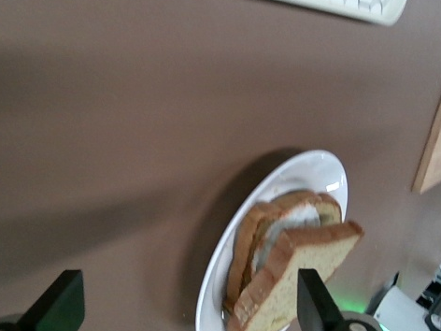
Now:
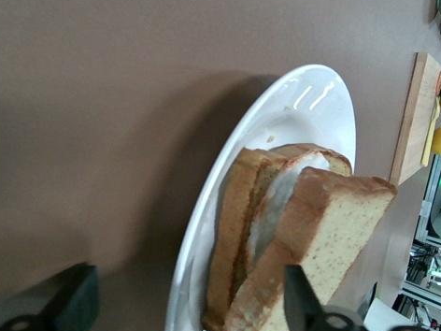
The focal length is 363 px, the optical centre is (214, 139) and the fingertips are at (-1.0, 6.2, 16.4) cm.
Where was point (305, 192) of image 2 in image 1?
[281, 244]
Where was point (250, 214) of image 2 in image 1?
[254, 246]
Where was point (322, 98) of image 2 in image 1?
[317, 166]
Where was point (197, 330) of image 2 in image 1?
[218, 310]
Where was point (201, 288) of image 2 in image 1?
[223, 286]
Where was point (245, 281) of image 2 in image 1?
[246, 287]
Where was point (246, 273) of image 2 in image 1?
[249, 280]
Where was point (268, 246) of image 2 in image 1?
[260, 269]
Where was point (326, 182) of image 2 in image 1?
[292, 241]
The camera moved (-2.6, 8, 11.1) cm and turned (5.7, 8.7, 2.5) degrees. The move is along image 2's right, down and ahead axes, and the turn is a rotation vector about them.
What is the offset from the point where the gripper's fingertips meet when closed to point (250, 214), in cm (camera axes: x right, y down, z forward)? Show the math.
In image 1: (254, 246)
Lens distortion: small
With the camera's turn undone = (254, 246) rotated by (-5.7, -8.7, -2.5) degrees = (205, 285)
Disparity in y = 285 − 214 = 71 px
Pixels from centre = 285 − 139 = 146 px
Depth = (focal length × move down − pixels from centre × move ahead) ÷ disparity = (363 × 8 − 146 × 11.1) ÷ 71 = (2904 − 1620.6) ÷ 71 = 1283.4 ÷ 71 = 18.1 cm
Right of the camera = (x − centre x) × depth ÷ focal length = (250 − 214) × 18.1 ÷ 363 = 1.8 cm
Down from the camera = (y − centre y) × depth ÷ focal length = (214 − 139) × 18.1 ÷ 363 = 3.7 cm
Offset = (right, down, depth) − fingertips = (1.8, 3.7, 18.1) − (-1.0, 6.2, 16.4) = (2.8, -2.5, 1.7) cm
Between the fingers? no
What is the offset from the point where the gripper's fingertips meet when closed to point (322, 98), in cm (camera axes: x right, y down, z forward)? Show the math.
In image 1: (317, 166)
Lens distortion: small
With the camera's turn undone = (317, 166) rotated by (-5.7, -8.7, -2.5) degrees = (262, 198)
Disparity in y = 198 − 98 = 100 px
Pixels from centre = 198 − 139 = 59 px
Depth = (focal length × move down − pixels from centre × move ahead) ÷ disparity = (363 × 8 − 59 × 11.1) ÷ 100 = (2904 − 654.9) ÷ 100 = 2249.1 ÷ 100 = 22.5 cm
Right of the camera = (x − centre x) × depth ÷ focal length = (322 − 214) × 22.5 ÷ 363 = 6.7 cm
Down from the camera = (y − centre y) × depth ÷ focal length = (98 − 139) × 22.5 ÷ 363 = -2.5 cm
Offset = (right, down, depth) − fingertips = (6.7, -2.5, 22.5) − (-1.0, 6.2, 16.4) = (7.7, -8.7, 6.1) cm
Between the fingers? no
